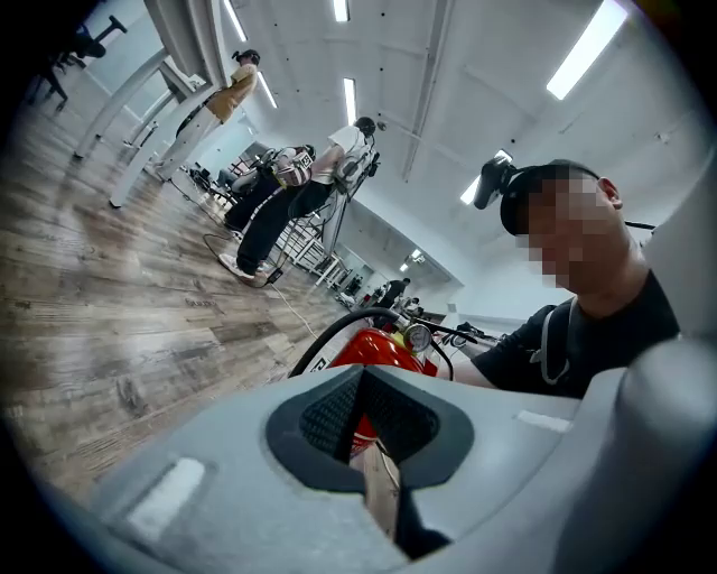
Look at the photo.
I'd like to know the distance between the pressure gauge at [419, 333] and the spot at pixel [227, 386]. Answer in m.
0.508 meters
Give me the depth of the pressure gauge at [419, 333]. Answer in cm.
20.7 centimeters
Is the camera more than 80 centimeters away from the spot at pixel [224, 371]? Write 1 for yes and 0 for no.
0
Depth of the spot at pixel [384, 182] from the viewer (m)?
3.885 meters
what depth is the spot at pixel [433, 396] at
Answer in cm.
6.5 centimeters
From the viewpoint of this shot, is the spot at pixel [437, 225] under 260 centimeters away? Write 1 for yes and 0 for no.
0
